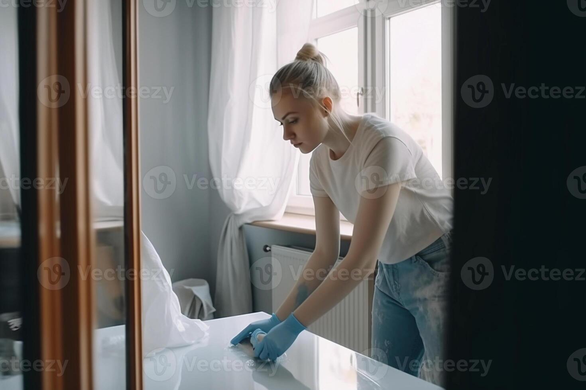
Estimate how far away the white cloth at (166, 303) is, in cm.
95.8
